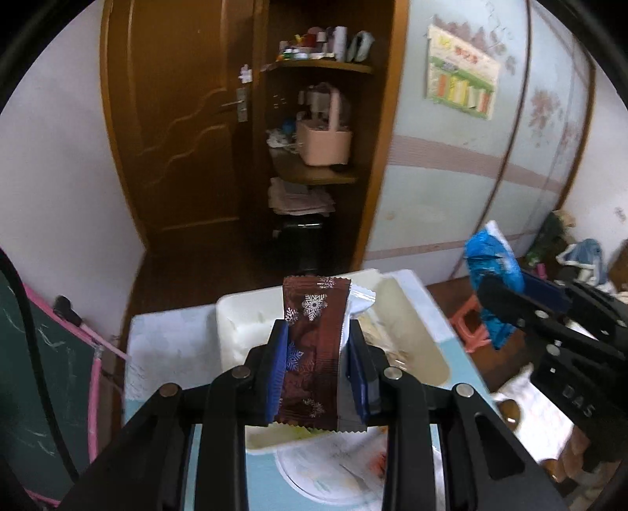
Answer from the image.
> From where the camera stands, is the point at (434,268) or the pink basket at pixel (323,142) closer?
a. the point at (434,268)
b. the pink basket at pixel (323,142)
b
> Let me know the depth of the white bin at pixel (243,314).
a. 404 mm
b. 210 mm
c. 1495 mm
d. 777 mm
a
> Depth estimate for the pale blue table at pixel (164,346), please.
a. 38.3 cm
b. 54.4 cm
a
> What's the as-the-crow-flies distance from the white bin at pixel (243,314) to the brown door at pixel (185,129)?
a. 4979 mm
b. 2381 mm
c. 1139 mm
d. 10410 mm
c
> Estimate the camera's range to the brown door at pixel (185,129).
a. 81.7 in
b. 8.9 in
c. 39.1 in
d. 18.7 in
c
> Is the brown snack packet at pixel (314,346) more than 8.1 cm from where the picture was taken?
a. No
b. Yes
b
